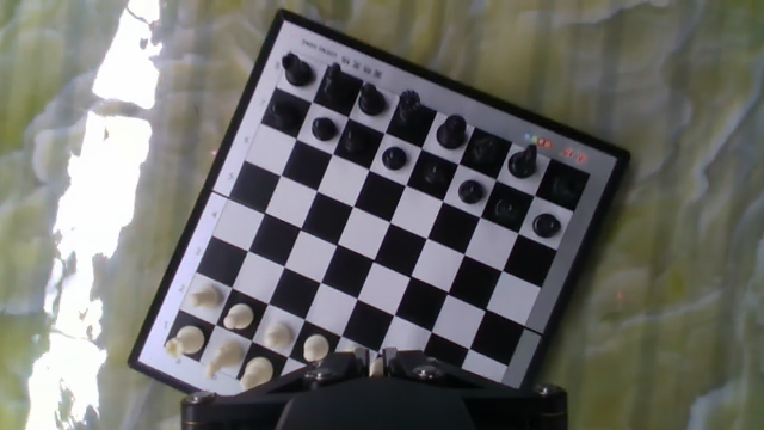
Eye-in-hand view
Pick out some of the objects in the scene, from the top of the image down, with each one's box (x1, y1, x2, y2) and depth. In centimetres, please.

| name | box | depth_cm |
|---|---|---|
| chessboard | [129, 11, 629, 394] | 29.7 |
| black chess piece | [282, 53, 314, 87] | 28.9 |
| black chess piece | [359, 84, 387, 116] | 28.8 |
| black chess piece | [398, 90, 421, 125] | 27.0 |
| black chess piece | [437, 115, 467, 149] | 28.2 |
| black chess piece | [312, 117, 338, 141] | 29.0 |
| black chess piece | [472, 137, 500, 165] | 28.8 |
| black chess piece | [507, 145, 537, 178] | 28.2 |
| black chess piece | [382, 147, 407, 171] | 29.0 |
| black chess piece | [424, 162, 448, 184] | 28.0 |
| black chess piece | [458, 180, 485, 204] | 28.6 |
| black chess piece | [494, 199, 519, 225] | 29.0 |
| black chess piece | [532, 214, 561, 239] | 28.9 |
| white chess piece | [190, 284, 222, 308] | 29.4 |
| white chess piece | [223, 303, 254, 330] | 29.0 |
| white chess piece | [264, 322, 291, 349] | 29.1 |
| white chess piece | [165, 326, 205, 358] | 29.4 |
| white chess piece | [303, 334, 329, 362] | 28.9 |
| white chess piece | [205, 340, 244, 379] | 29.2 |
| white chess piece | [240, 357, 273, 389] | 29.0 |

